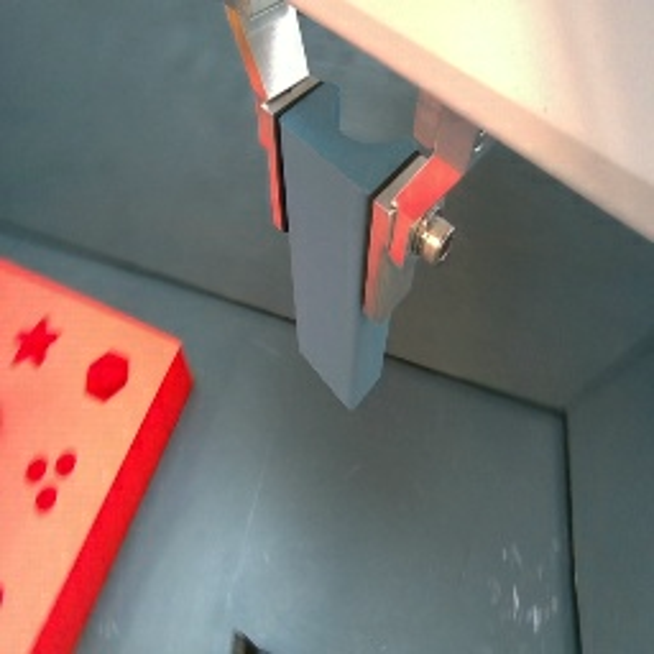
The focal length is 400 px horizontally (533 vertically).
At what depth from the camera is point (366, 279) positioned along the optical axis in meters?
0.13

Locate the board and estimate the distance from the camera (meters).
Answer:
(90, 448), 0.288 meters

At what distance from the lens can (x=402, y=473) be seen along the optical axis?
33.7 centimetres

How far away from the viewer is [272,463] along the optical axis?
1.110 feet

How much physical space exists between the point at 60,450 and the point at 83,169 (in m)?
0.24

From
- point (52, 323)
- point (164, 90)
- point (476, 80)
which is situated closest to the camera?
point (476, 80)

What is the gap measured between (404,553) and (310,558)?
0.07m

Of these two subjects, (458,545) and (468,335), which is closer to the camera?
(458,545)

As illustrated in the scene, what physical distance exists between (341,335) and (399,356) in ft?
0.75

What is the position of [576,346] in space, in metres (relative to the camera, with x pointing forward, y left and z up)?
(0.344, -0.223, -0.012)

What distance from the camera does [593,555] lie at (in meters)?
0.29

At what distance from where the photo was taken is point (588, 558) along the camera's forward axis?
0.967 ft

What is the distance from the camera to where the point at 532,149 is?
70 millimetres

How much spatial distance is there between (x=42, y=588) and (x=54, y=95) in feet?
1.16

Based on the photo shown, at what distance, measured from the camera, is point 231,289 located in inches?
15.84

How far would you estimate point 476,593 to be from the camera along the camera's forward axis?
0.30 metres

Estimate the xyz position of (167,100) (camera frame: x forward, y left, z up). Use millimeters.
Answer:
(385, 148, 165)

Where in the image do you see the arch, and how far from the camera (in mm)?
(341, 328), 157 mm

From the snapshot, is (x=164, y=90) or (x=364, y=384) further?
(x=164, y=90)
